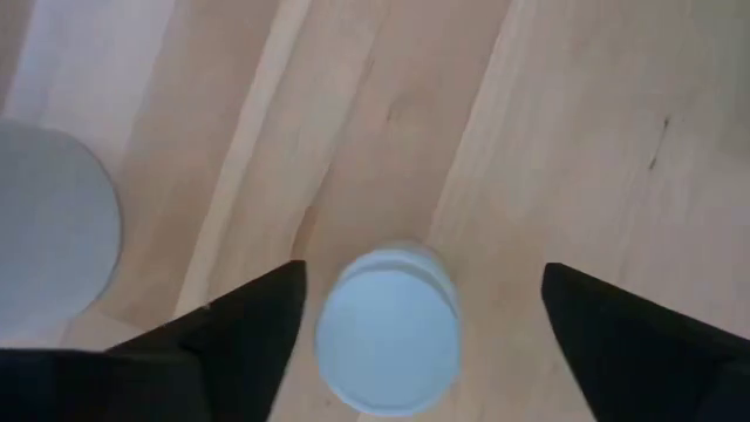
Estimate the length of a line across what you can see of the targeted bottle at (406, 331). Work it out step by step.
Actual size: about 3.4 cm
Endpoints: (315, 331), (461, 331)
Apparent size = 461 - 315 = 146 px
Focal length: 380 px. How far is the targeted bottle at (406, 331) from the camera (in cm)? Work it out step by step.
Depth = focal length * actual size / apparent size = 380 * 3.4 / 146 = 8.8 cm
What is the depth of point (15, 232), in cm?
13.2
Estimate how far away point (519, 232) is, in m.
0.153
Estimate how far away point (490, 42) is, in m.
0.155
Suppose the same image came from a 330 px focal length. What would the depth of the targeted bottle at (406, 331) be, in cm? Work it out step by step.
Depth = focal length * actual size / apparent size = 330 * 3.4 / 146 = 7.7 cm
